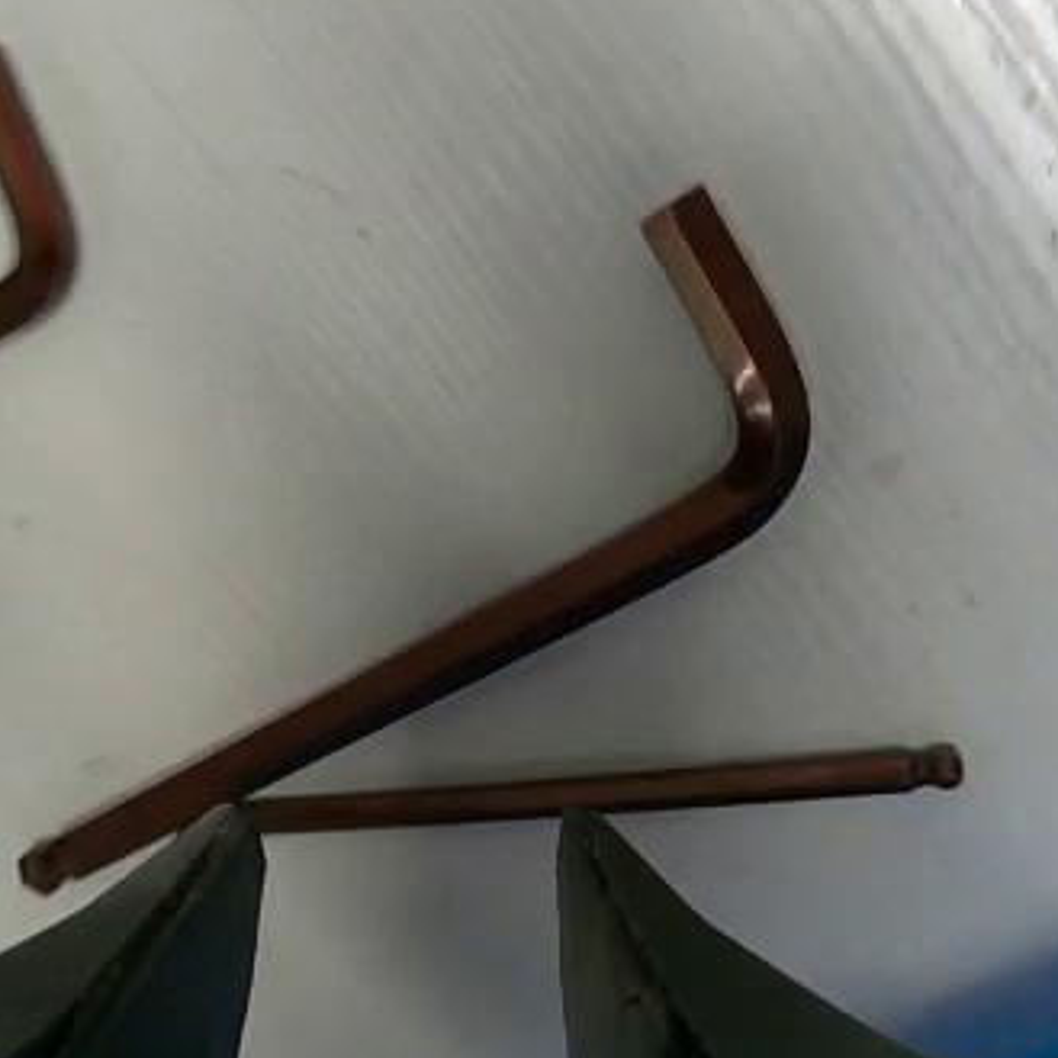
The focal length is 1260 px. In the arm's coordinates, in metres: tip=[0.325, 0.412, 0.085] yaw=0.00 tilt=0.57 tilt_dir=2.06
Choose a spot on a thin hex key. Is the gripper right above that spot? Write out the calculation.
Thin hex key: at (4, 307)
Where the gripper would land: (534, 658)
Offset right in the picture ≈ -0.091 m
Offset up in the picture ≈ 0.052 m
Picture right, in the arm's axes = (cos(yaw), sin(yaw)) = (cos(0.00), sin(0.00)) = (1.000, 0.000)
Picture up, in the arm's axes = (-sin(yaw), cos(yaw)) = (0.000, 1.000)
Move = offset right · picture right + offset up · picture up = -0.091 · (1.000, 0.000) + 0.052 · (0.000, 1.000) = (-0.091, 0.052) m
New position = tip + move = (0.325, 0.412) + (-0.091, 0.052) = (0.234, 0.464) m
Distance to move = √((-0.091)² + 0.052²) = 0.105 m
Lined up (within 0.02 m)? 0.105 ≥ 0.02, so no
